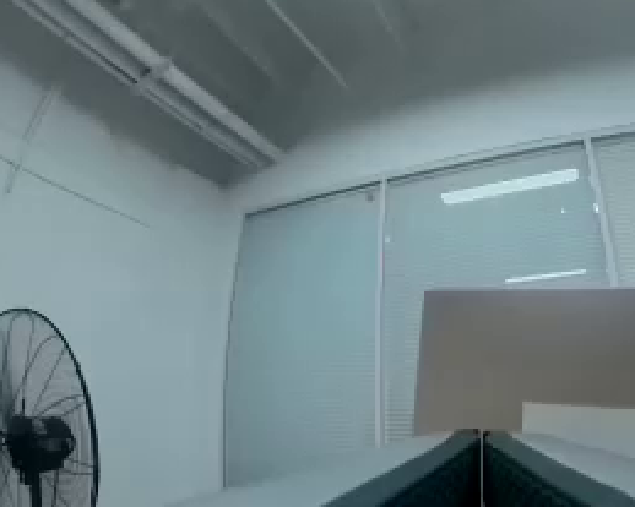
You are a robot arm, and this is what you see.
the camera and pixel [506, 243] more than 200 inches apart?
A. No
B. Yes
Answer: A.
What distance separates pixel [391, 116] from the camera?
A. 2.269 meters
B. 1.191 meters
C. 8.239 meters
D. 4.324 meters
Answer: A.
